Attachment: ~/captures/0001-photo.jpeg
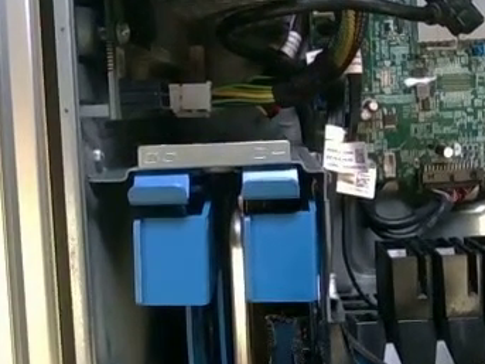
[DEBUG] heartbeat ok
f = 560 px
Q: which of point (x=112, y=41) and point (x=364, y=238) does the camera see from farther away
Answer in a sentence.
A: Point (x=364, y=238) lies farther out.
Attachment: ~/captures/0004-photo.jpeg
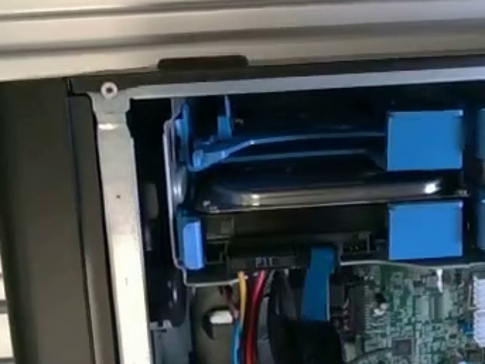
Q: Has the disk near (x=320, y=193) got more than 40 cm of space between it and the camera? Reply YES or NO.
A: NO
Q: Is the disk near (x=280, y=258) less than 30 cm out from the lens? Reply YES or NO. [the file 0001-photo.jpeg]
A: YES
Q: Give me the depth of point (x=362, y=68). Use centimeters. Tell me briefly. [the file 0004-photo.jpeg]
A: Depth: 17.2 cm.
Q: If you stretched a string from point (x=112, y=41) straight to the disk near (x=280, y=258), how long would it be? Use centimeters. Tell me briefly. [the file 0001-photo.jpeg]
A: Approximately 8.5 cm.
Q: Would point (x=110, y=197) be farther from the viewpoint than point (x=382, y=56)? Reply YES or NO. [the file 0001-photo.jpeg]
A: NO
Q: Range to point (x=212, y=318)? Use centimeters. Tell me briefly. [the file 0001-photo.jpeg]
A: Close to 18.7 cm.
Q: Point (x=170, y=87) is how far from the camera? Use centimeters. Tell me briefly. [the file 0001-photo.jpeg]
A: Maybe 20.9 cm.
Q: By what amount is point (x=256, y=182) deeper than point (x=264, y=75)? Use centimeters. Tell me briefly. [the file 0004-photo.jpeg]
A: 4.0 cm.
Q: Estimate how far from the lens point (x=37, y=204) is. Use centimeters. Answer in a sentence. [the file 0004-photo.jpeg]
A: The depth is 18.0 cm.
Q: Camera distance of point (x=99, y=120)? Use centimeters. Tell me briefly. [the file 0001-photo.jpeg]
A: Roughly 16.6 cm.
